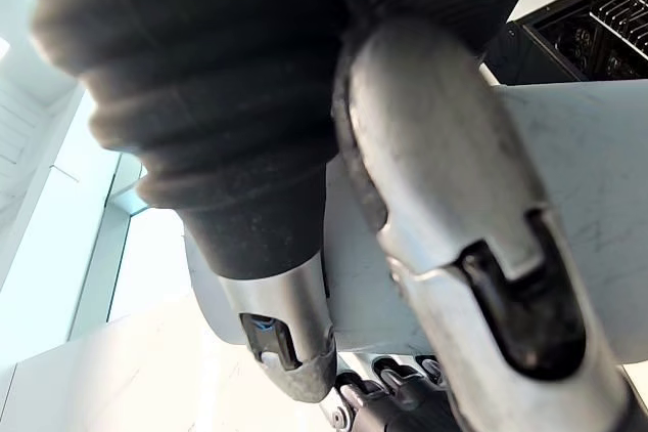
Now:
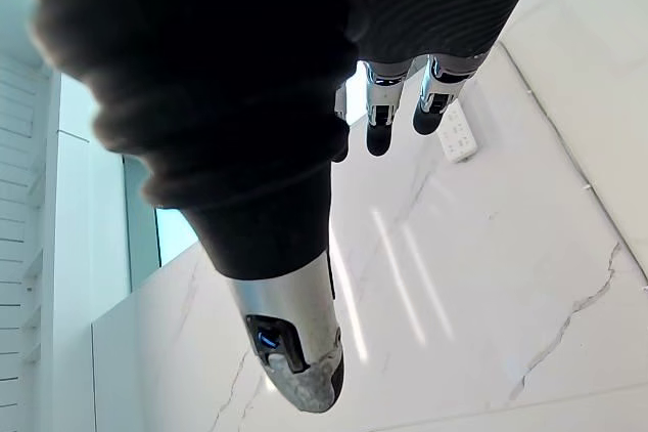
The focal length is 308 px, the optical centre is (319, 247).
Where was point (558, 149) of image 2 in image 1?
hidden
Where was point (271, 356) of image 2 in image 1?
on the gripper
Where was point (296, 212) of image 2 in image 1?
on the gripper
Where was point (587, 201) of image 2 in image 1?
hidden
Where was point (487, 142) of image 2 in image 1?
hidden
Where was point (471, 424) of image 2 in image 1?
out of view
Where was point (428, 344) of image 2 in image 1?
hidden
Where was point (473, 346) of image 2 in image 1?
hidden
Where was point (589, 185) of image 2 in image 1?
hidden
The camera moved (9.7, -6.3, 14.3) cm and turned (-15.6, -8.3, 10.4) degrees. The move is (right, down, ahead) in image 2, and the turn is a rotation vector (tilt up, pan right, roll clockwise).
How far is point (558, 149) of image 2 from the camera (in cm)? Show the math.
In image 1: hidden, so can't triangulate
Depth by eye ≈ 61.5 cm
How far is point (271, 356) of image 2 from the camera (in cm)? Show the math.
In image 1: it moves with the camera, so can't triangulate
Depth by eye ≈ 8.2 cm
